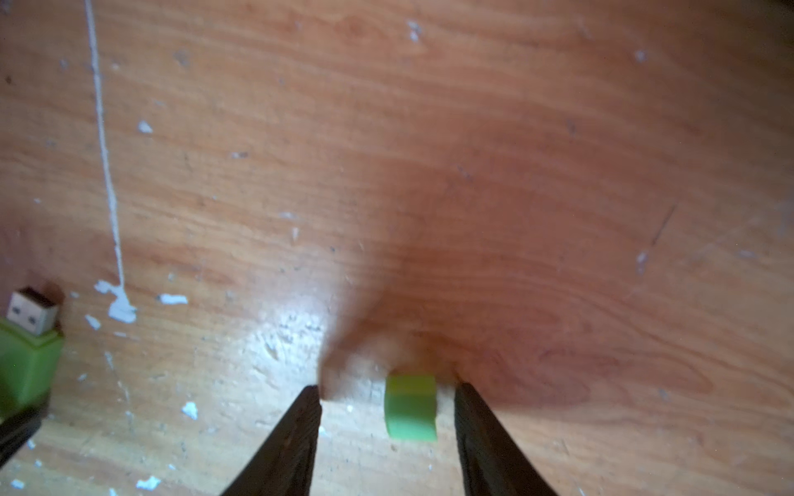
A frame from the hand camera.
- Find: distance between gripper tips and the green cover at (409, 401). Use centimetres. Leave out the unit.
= 1
